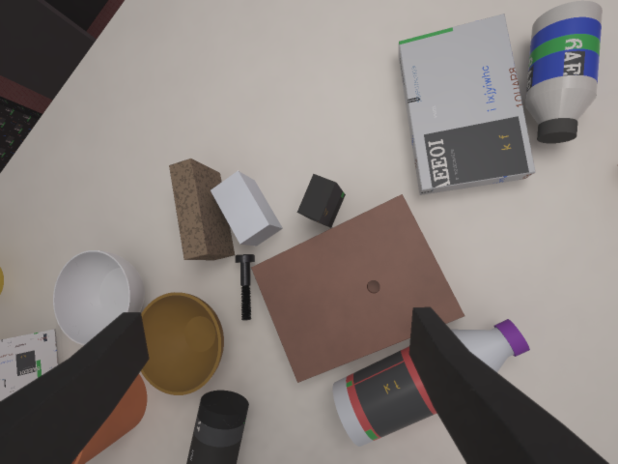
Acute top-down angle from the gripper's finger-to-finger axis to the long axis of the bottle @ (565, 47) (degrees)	82 deg
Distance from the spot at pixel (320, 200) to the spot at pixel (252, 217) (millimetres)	81 millimeters
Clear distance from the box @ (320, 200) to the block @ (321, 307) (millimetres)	5 millimeters
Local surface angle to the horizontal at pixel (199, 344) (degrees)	0 deg
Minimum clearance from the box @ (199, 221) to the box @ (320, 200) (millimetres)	103 millimeters
